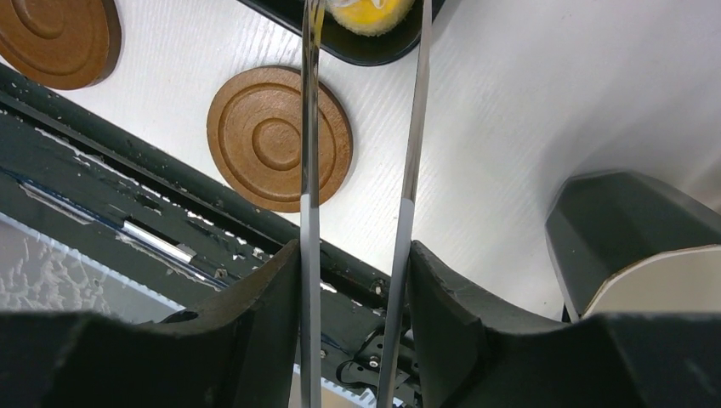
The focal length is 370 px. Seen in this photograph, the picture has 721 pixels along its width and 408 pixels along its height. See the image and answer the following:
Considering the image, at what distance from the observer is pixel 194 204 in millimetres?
324

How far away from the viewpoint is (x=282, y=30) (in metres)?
0.240

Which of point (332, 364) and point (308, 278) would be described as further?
point (332, 364)

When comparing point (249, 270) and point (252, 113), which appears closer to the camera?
point (252, 113)

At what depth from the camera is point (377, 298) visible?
1.103ft

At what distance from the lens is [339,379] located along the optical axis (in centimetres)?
37.1

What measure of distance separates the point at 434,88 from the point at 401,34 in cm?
4.2

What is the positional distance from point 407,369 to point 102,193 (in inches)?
12.86

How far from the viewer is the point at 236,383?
6.2cm

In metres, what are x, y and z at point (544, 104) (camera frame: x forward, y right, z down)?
(0.232, 0.118, -0.064)

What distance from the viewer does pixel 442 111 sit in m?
0.245

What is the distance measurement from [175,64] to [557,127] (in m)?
0.267

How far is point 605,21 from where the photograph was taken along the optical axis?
0.677 ft

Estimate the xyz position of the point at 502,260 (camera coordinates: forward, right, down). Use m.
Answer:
(0.288, 0.113, 0.043)

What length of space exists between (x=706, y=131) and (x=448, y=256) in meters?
0.179

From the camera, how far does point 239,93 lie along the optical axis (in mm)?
257

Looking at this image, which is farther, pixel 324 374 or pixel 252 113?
pixel 324 374
